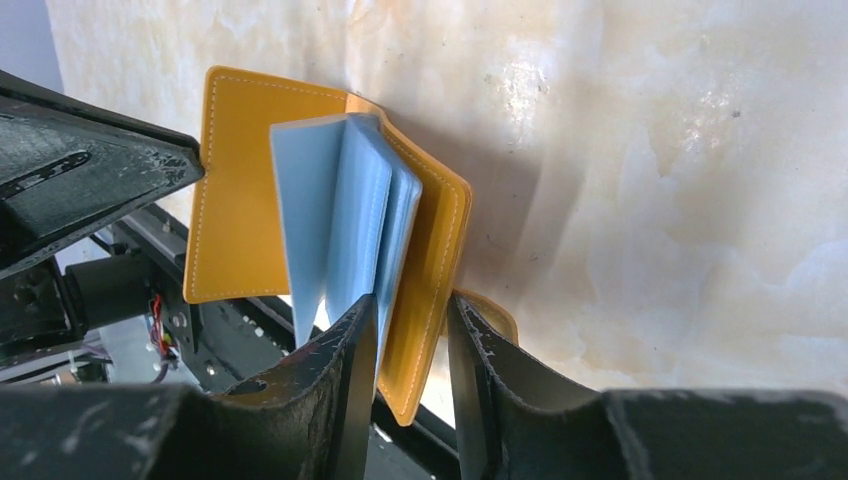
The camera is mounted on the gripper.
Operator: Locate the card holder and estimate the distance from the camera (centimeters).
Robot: (x=240, y=191), 17.8 cm
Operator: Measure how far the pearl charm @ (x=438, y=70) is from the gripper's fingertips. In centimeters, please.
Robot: not in this picture
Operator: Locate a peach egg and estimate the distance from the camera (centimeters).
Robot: peach egg not visible
